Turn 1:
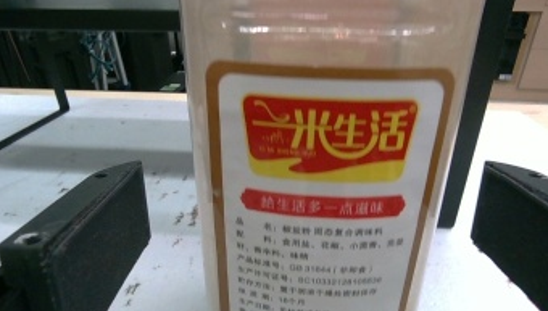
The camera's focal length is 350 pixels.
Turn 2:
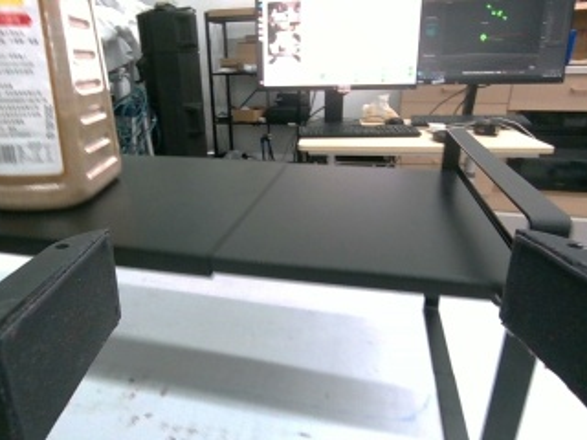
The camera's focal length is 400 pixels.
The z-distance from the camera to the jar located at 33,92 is twenty-three centimetres.
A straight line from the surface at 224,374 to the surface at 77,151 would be twenty centimetres long.
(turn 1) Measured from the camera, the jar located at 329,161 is eight centimetres away.
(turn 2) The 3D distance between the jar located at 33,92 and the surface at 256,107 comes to three hundred ten centimetres.
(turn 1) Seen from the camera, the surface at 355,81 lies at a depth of seven centimetres.
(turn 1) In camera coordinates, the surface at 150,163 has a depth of thirty-five centimetres.
